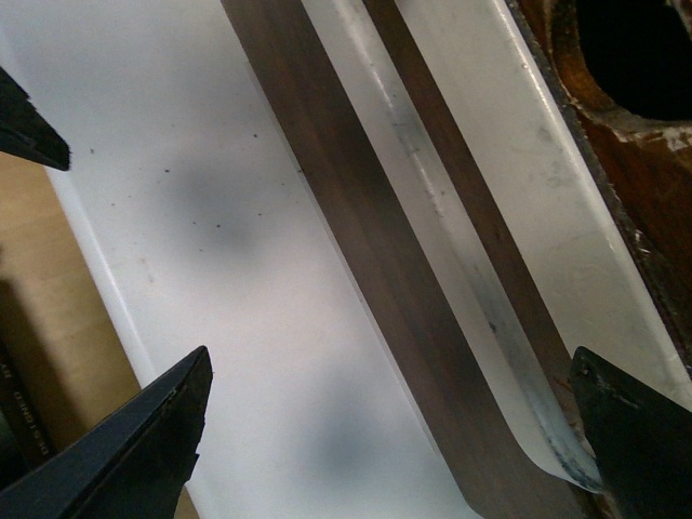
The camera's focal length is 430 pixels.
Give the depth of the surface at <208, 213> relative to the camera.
roughly 9.4 inches
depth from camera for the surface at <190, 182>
roughly 9.4 inches
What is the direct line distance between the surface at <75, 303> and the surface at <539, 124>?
roughly 38.5 inches
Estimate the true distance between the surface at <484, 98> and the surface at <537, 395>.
roughly 2.6 inches
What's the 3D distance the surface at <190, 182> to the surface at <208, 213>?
roughly 0.8 inches
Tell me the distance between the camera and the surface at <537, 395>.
roughly 3.5 inches
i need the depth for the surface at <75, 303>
roughly 34.1 inches
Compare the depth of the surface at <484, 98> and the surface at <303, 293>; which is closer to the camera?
the surface at <484, 98>
